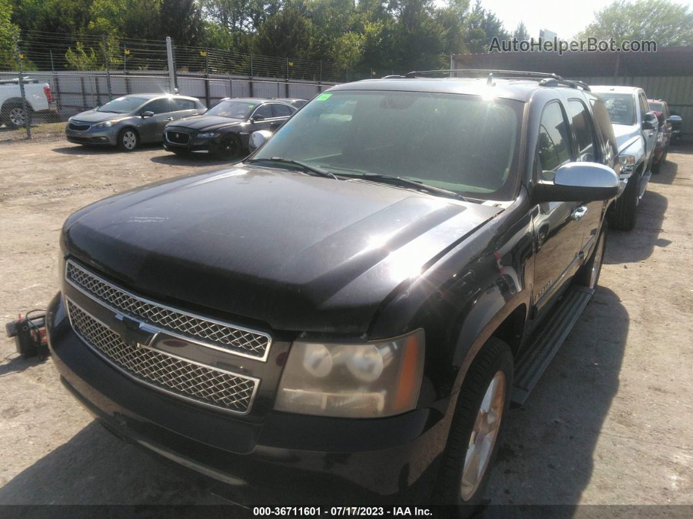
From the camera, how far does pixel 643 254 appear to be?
6.78m

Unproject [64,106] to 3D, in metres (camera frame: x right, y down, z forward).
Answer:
(-11.23, -6.08, 22.42)

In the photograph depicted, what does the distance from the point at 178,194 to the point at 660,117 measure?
539 inches

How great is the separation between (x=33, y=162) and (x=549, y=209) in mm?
11615

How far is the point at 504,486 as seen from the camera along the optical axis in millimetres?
2721

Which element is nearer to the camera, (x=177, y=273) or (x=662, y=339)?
(x=177, y=273)

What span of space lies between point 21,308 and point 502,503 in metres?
3.76

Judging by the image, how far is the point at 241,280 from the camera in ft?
6.16

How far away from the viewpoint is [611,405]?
349 centimetres

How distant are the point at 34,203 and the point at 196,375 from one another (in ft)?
24.6

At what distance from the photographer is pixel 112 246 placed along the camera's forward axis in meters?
2.21

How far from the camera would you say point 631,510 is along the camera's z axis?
260 cm

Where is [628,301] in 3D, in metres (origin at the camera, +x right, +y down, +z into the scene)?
(2.63, 0.39, 5.27)

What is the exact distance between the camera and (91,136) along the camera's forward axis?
44.2 ft

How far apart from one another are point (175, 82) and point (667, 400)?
20.5 m

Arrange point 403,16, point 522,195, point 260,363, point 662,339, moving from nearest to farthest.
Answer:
1. point 260,363
2. point 522,195
3. point 662,339
4. point 403,16

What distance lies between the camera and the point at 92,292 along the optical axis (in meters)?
2.28

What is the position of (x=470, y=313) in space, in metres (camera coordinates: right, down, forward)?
(0.45, 0.19, 2.03)

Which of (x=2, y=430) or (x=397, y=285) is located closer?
(x=397, y=285)

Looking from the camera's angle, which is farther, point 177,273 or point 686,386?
point 686,386

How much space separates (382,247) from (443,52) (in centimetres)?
6556

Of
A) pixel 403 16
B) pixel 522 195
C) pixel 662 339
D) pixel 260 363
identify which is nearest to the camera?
pixel 260 363

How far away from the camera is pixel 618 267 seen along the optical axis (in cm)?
630
